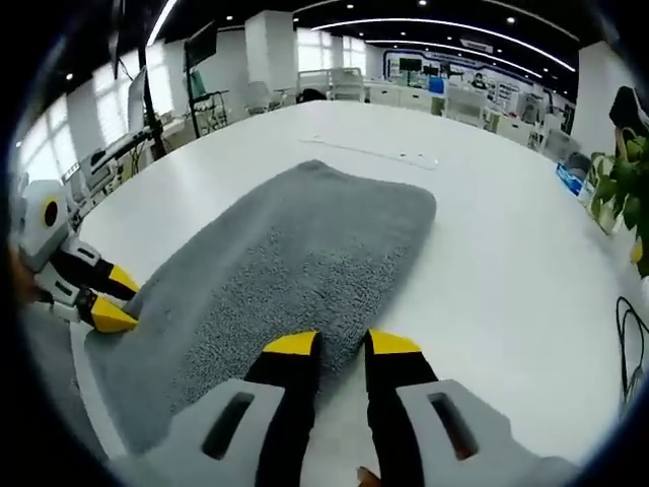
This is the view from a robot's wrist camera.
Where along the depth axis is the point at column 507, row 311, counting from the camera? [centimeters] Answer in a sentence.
The point at column 507, row 311 appears at a camera distance of 13.0 centimeters.
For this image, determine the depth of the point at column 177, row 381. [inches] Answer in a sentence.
Looking through the camera, the point at column 177, row 381 is about 3.3 inches away.
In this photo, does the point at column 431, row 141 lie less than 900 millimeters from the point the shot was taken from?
Yes
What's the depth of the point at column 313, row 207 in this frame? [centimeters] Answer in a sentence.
The distance between the lens and the point at column 313, row 207 is 20.3 centimeters.
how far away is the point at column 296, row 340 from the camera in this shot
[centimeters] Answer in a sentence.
From where the picture was taken, the point at column 296, row 340 is about 9.4 centimeters away.
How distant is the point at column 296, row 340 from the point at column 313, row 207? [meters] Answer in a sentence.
The actual distance between the point at column 313, row 207 and the point at column 296, row 340 is close to 0.134 meters.
